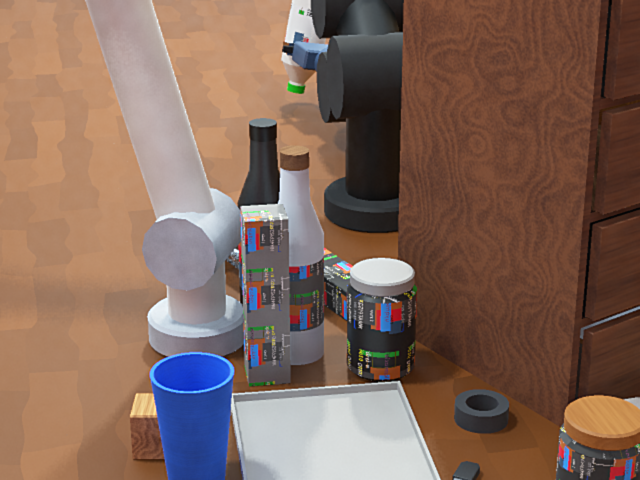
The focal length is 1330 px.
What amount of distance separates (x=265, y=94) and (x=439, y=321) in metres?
0.980

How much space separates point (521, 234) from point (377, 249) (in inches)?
17.06

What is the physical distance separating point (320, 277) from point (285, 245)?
0.295 feet

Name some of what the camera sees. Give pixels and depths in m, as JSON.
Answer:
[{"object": "box", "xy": [266, 294], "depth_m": 1.333}, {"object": "cup", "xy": [193, 414], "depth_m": 1.151}]

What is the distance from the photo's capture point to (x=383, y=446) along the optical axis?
4.136 feet

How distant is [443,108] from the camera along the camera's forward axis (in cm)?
133.3

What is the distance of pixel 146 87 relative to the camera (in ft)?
4.382

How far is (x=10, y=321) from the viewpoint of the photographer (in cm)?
151.0

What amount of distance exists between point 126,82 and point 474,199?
368 millimetres

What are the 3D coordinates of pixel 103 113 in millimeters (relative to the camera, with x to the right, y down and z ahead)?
(-361, -211, 2215)

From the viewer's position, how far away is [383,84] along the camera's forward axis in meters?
1.678

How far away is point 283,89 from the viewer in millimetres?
2340

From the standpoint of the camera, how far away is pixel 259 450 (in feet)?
4.116

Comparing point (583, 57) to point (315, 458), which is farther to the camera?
point (315, 458)

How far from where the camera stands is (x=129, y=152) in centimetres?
203.7

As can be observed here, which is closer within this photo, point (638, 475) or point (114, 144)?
point (638, 475)

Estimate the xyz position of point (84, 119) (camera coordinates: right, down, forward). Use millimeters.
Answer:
(-387, -198, 2186)

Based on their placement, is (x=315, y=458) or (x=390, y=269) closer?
(x=315, y=458)
